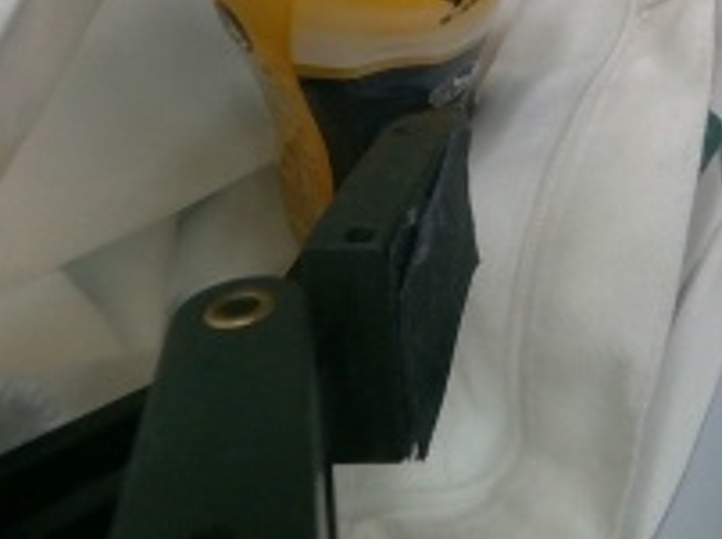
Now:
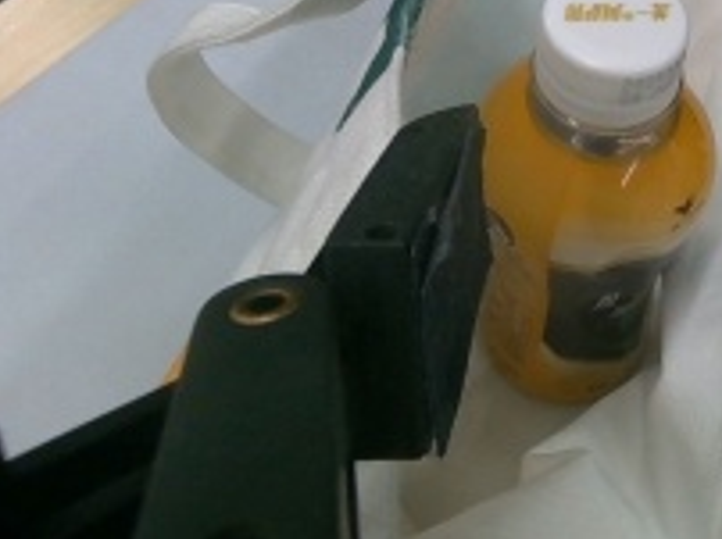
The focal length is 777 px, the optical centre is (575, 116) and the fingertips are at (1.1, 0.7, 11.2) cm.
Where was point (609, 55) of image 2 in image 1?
out of view
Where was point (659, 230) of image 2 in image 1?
[425, 22]
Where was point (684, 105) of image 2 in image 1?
out of view
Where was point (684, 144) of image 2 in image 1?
out of view
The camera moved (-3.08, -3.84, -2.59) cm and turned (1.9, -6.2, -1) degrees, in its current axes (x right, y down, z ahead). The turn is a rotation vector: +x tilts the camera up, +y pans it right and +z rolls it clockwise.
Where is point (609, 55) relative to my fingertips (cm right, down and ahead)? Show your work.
In image 1: out of view, so can't triangulate
Estimated depth ≈ 14.6 cm
Right of the camera = (x − centre x) × depth ÷ focal length = (609 − 575) × 14.6 ÷ 777 = 0.6 cm
Down from the camera = (y − centre y) × depth ÷ focal length = (55 − 116) × 14.6 ÷ 777 = -1.1 cm
From the fingertips = (right, down, depth) − fingertips = (0.6, -1.1, 14.6) − (1.1, 0.7, 11.2) = (-0.5, -1.8, 3.4) cm
If I closed now, would that point be between the fingertips? no
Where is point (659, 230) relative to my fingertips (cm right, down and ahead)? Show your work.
In image 1: (425, 22)
Lens distortion: small
With the camera's turn undone = (425, 22) rotated by (-1.9, 6.2, 1) degrees = (513, 47)
Shift in y = 47 − 230 = -183 px
Pixels from centre = 47 − 116 = -69 px
Depth = (focal length × move down − pixels from centre × move ahead) ÷ shift = (777 × (-3.84) − (-69) × (-2.59)) ÷ (-183) = (-2983.68 − 178.71) ÷ (-183) = -3162.39 ÷ (-183) = 17.3 cm
Right of the camera = (x − centre x) × depth ÷ focal length = (659 − 575) × 17.3 ÷ 777 = 1.9 cm
Down from the camera = (y − centre y) × depth ÷ focal length = (230 − 116) × 17.3 ÷ 777 = 2.5 cm
From the fingertips = (right, down, depth) − fingertips = (1.9, 2.5, 17.3) − (1.1, 0.7, 11.2) = (0.8, 1.8, 6.1) cm
If I closed now, would that point be between the fingertips? no
